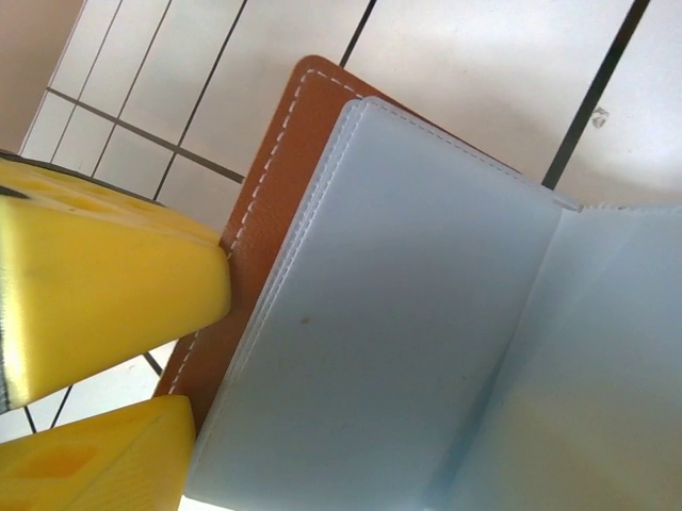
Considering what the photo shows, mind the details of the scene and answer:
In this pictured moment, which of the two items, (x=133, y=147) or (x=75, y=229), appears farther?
(x=133, y=147)

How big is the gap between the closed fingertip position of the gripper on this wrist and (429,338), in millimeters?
25

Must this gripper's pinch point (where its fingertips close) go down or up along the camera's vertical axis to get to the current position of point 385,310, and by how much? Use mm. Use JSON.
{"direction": "up", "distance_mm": 24}

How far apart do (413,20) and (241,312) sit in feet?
0.44

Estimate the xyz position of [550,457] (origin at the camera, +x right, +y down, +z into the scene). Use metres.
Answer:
(0.039, 0.036, 0.077)

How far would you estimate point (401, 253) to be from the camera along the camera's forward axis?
0.09 meters

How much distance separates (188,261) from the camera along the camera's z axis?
3.13 inches

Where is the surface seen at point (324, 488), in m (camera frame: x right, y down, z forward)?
(-0.004, 0.051, 0.093)

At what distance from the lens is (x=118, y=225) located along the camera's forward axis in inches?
2.87

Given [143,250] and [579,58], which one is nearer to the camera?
[143,250]

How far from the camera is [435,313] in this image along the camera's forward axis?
0.09 metres

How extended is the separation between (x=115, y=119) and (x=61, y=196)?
0.871ft

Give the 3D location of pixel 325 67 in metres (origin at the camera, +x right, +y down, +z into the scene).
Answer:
(-0.003, -0.037, 0.081)

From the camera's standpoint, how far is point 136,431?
0.07 m

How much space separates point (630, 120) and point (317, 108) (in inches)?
3.29

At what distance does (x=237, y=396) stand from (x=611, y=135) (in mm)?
112

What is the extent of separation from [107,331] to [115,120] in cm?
28.8

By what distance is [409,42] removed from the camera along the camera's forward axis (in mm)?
157

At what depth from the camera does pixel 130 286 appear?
0.243 ft

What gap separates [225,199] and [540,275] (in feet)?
0.49

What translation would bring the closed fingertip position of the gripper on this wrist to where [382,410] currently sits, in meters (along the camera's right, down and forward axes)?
(0.007, -0.001, 0.000)

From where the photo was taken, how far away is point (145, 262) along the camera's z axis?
0.247ft

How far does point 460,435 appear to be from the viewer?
0.10 m

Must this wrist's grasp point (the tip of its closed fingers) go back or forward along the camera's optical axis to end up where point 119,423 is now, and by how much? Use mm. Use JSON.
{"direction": "back", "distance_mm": 17}

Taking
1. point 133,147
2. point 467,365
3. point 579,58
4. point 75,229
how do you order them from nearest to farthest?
point 75,229, point 467,365, point 579,58, point 133,147

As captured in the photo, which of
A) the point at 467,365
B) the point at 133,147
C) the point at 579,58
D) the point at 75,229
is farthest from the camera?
the point at 133,147

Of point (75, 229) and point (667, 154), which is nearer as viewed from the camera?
point (75, 229)
